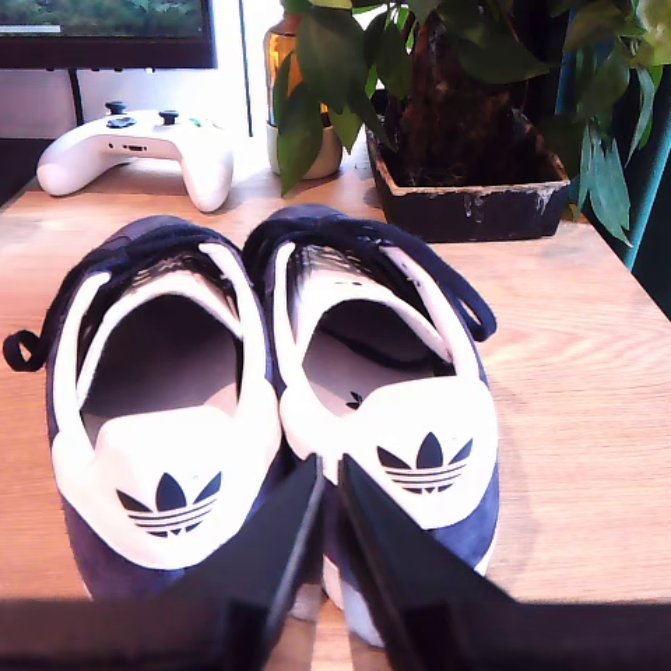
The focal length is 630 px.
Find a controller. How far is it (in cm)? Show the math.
Location: (144, 147)
Edges: (50, 144), (234, 165)
Apparent size = √((234 − 50)² + (165 − 144)²) = 185 px
Real size ≈ 14.9 cm
Depth = focal length × real size / apparent size = 630 × 14.9 / 185 = 50.7 cm
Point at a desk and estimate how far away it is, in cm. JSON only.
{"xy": [618, 421], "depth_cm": 31.0}
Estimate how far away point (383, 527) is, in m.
0.097
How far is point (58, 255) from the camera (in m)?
0.443
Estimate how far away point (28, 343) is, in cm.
33.9
